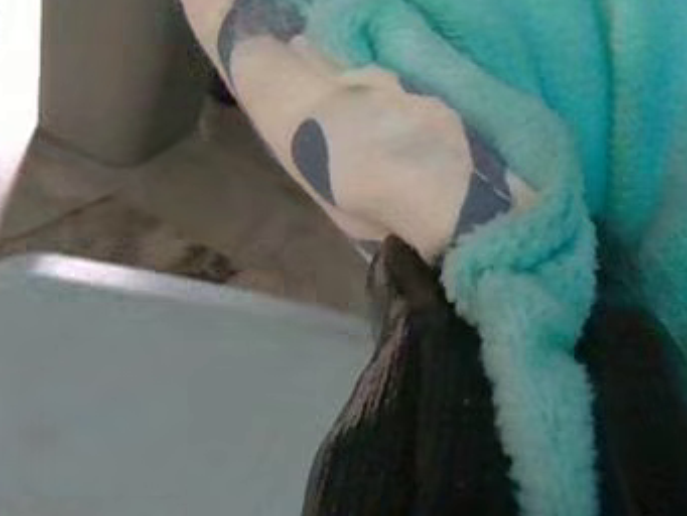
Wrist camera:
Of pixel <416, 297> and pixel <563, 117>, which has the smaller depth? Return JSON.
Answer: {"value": "pixel <416, 297>"}
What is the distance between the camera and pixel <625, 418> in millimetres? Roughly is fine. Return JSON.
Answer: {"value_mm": 62}
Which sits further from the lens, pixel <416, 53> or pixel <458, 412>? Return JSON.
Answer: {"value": "pixel <416, 53>"}
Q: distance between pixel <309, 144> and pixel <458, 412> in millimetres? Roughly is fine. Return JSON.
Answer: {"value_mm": 48}
